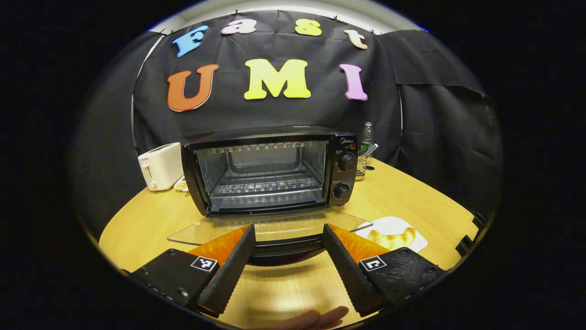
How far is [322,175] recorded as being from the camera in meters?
0.273

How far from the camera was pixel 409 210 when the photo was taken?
0.812 ft

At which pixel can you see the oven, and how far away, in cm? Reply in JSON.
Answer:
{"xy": [268, 169], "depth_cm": 42.6}

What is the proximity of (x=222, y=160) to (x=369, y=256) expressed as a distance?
37.3 cm

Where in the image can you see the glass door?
[270,227]

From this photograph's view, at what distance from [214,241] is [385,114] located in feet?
3.310

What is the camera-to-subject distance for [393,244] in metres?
0.163

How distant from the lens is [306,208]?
0.275 meters

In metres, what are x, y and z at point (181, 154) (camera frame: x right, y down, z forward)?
(-0.177, -0.026, 0.188)

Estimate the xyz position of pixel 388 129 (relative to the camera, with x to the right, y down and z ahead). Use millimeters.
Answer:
(625, -281, 753)

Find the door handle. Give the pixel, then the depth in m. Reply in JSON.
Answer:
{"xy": [284, 246], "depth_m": 0.129}

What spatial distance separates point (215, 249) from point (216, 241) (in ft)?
0.041

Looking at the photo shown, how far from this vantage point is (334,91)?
0.634 metres

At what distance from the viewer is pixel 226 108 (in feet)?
1.855

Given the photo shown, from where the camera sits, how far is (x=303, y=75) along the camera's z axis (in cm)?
58.9

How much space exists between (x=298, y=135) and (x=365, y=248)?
0.627ft

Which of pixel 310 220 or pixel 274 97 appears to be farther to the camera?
pixel 274 97

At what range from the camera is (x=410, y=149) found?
693 millimetres

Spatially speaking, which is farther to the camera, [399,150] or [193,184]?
[399,150]

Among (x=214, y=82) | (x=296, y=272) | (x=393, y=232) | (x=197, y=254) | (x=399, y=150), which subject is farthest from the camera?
(x=399, y=150)
